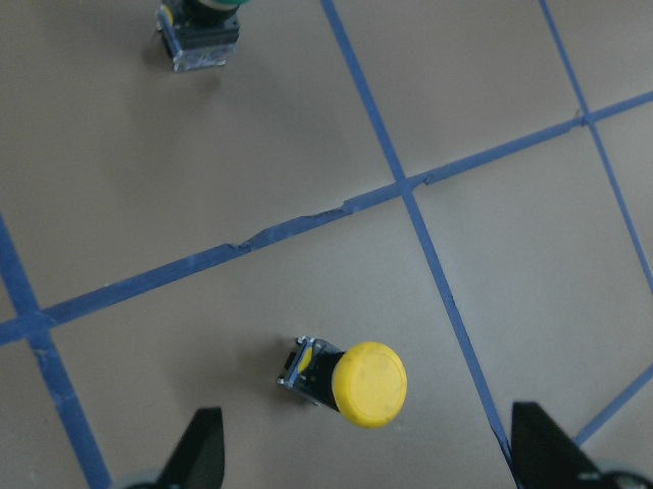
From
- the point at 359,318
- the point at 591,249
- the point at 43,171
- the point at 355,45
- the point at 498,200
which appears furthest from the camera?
the point at 591,249

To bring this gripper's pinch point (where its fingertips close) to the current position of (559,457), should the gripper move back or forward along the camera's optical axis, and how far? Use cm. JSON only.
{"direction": "back", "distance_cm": 4.6}

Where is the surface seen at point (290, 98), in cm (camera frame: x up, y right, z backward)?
(9.5, -2.5, -30.6)

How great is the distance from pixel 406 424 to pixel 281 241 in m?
0.144

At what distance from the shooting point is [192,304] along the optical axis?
0.260 meters

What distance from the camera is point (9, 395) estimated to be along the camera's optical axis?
218 millimetres

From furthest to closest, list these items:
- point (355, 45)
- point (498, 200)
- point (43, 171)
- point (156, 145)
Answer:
point (498, 200) > point (355, 45) > point (156, 145) > point (43, 171)

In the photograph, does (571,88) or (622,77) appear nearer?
(571,88)

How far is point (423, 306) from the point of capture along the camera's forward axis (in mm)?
327

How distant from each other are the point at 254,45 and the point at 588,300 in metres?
0.335

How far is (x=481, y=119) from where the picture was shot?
38.0 cm

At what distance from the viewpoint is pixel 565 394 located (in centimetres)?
37.4

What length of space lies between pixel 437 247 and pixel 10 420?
0.879ft

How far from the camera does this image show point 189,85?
0.912ft

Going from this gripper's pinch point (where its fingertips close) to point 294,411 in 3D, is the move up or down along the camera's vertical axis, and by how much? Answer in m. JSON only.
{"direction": "down", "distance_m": 0.039}

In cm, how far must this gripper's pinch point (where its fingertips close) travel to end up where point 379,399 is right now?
4.4

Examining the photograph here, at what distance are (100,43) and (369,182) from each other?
0.589 ft

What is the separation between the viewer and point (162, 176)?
0.263 metres

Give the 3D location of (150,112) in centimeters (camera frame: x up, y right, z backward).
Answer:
(7.4, -10.0, -26.6)

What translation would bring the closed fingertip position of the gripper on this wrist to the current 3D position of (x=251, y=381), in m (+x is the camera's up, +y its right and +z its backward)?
(-0.020, -0.055, -0.107)

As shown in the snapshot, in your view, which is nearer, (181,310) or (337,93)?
(181,310)

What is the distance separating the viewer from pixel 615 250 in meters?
0.431

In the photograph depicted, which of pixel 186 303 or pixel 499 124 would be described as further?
pixel 499 124

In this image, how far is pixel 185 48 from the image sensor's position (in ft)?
0.833

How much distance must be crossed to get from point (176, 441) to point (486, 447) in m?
0.212

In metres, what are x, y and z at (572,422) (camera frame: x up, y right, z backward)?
(-0.141, 0.193, -0.374)

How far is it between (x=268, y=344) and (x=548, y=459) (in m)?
0.180
